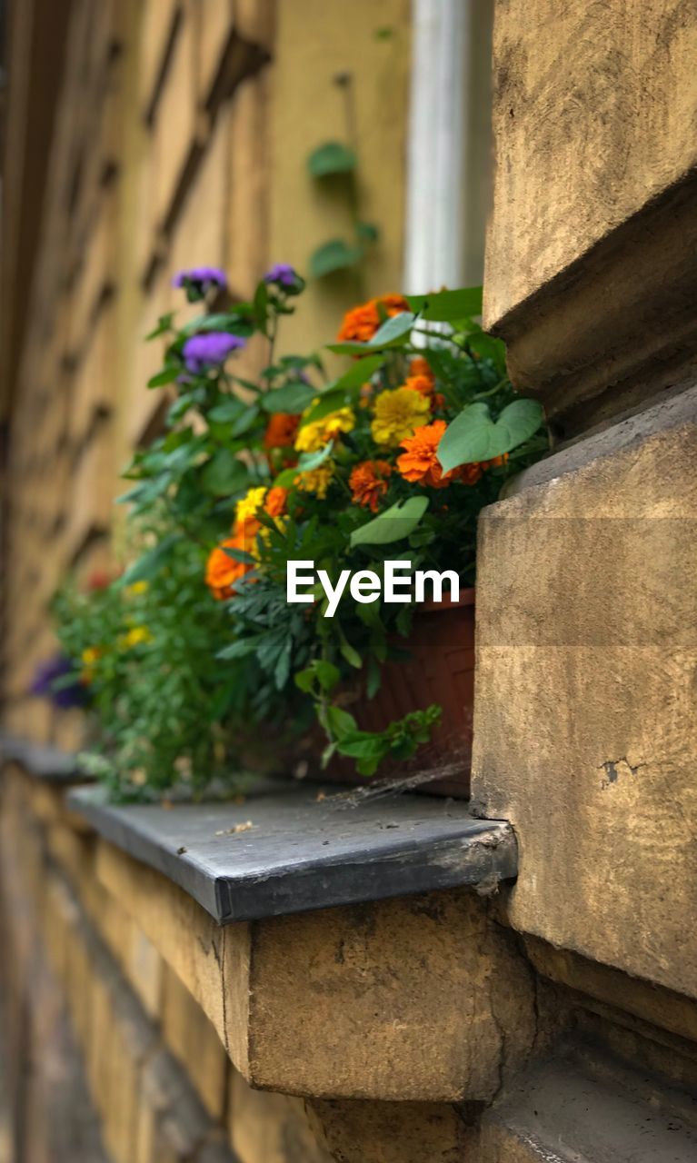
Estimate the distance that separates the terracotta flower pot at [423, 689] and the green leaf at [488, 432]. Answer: It's about 0.25 metres.
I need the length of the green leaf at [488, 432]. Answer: I'd guess 0.09 metres.
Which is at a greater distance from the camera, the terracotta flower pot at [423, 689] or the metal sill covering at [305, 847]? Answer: It's the terracotta flower pot.
